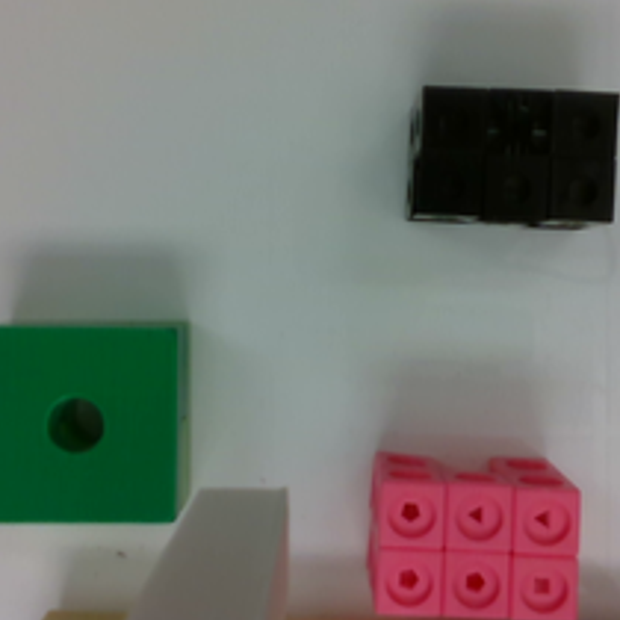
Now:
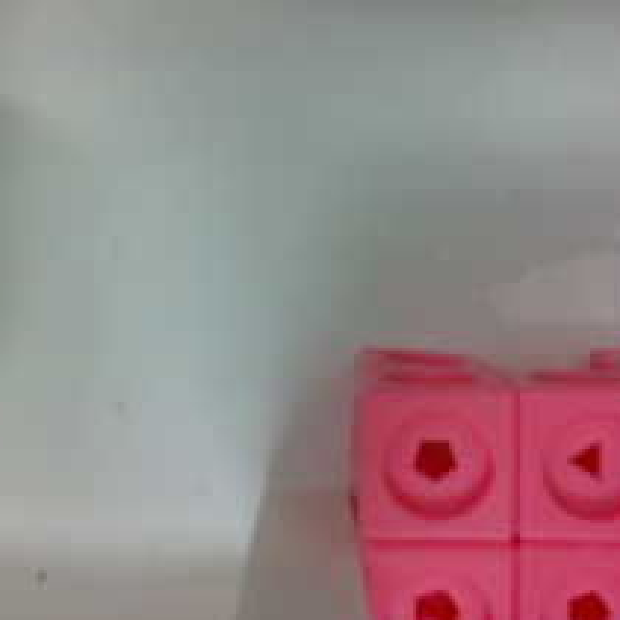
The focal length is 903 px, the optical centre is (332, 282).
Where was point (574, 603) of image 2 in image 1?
[468, 577]
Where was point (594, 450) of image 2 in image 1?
[479, 509]
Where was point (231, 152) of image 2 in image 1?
[317, 357]
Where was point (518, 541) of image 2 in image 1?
[445, 549]
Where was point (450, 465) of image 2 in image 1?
[417, 514]
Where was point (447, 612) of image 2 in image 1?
[413, 579]
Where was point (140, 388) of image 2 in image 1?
[270, 472]
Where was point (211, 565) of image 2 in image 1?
[303, 560]
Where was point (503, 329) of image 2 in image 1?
[449, 446]
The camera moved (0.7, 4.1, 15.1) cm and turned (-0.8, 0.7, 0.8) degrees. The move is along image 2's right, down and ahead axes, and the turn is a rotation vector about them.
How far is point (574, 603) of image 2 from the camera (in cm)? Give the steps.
Match in image 1: (468, 577)
Lens distortion: small
Corrected for the turn = (468, 577) rotated by (0.8, -0.7, -0.8) degrees = (460, 561)
Shift in x = 460 - 574 = -114 px
Pixels from centre = 460 - 332 = 128 px
Depth = (focal length * move right - pixels from centre * move ahead) / shift = (903 * 0.7 - 128 * 15.1) / (-114) = (632.1 - 1932.8) / (-114) = -1300.7 / (-114) = 11.4 cm
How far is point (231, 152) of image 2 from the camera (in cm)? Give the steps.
Match in image 1: (317, 357)
Lens distortion: small
Corrected for the turn = (317, 357) rotated by (0.8, -0.7, -0.8) degrees = (307, 345)
Shift in y = 345 - 152 = 193 px
Pixels from centre = 345 - 282 = 63 px
Depth = (focal length * move down - pixels from centre * move ahead) / shift = (903 * 4.1 - 63 * 15.1) / 193 = (3702.3 - 951.3) / 193 = 2751 / 193 = 14.3 cm
